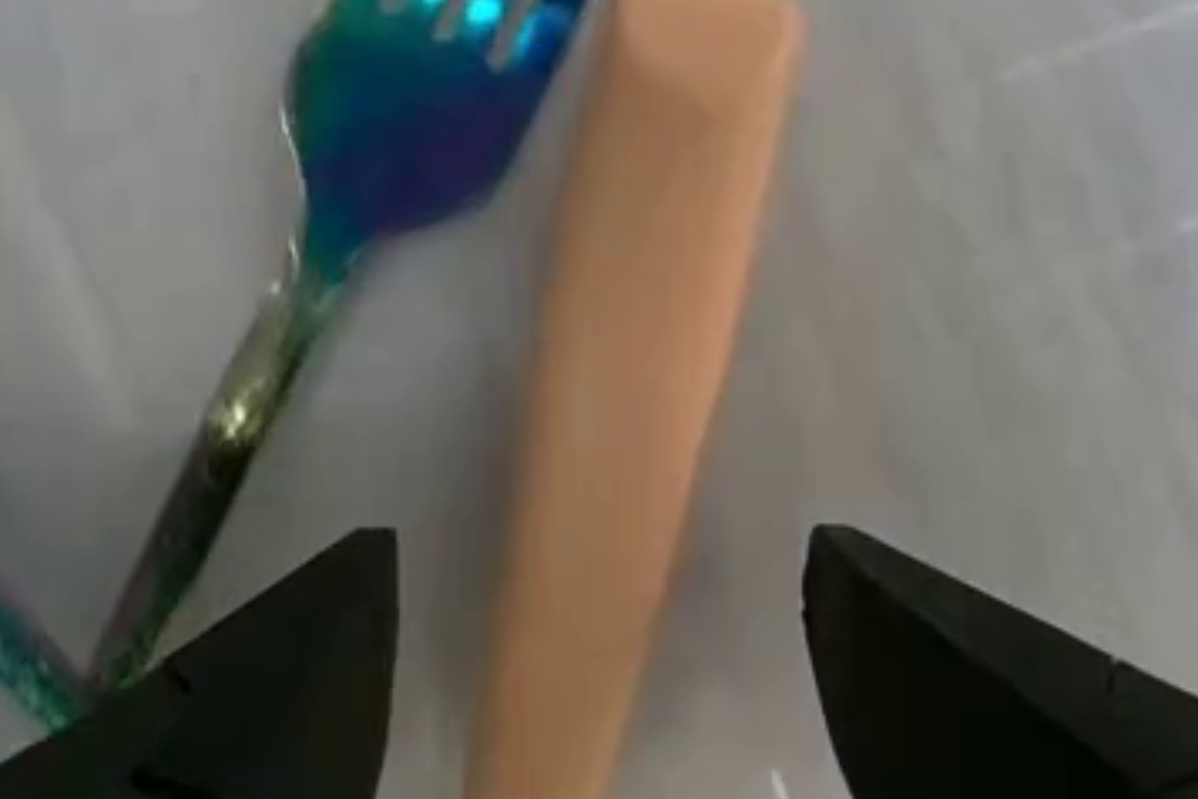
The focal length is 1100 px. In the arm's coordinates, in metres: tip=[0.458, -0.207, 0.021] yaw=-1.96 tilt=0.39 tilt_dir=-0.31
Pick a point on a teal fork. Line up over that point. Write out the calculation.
Teal fork: at (414, 92)
Where the gripper would land: (632, 588)
Gap right in the picture ≈ -0.023 m
Gap up in the picture ≈ 0.050 m
Picture right, in the arm's axes = (cos(yaw), sin(yaw)) = (cos(-1.96), sin(-1.96)) = (-0.379, -0.925)
Picture up, in the arm's axes = (-sin(yaw), cos(yaw)) = (0.925, -0.379)
Move = gap right × picture right + gap up × picture up = -0.023 × (-0.379, -0.925) + 0.050 × (0.925, -0.379) = (0.055, 0.002) m
New position = tip + move = (0.458, -0.207) + (0.055, 0.002) = (0.513, -0.205) m
Length of the move = √(0.055² + 0.002²) = 0.055 m
Lined up to begin with (within 0.02 m)? 0.055 ≥ 0.02, so no
